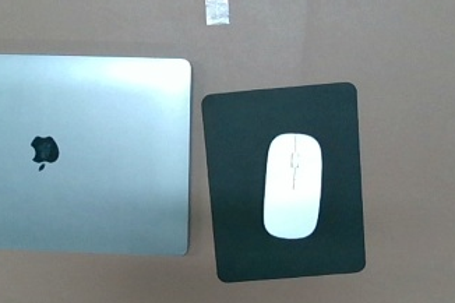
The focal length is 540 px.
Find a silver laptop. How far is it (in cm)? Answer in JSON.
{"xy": [41, 152], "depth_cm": 57.9}
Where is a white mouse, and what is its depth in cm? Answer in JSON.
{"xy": [292, 201], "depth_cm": 58.5}
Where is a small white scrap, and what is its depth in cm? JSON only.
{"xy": [217, 3], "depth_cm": 56.0}
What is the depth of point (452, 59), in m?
0.560
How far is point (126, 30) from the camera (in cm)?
56.8
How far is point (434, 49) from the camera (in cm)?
55.9
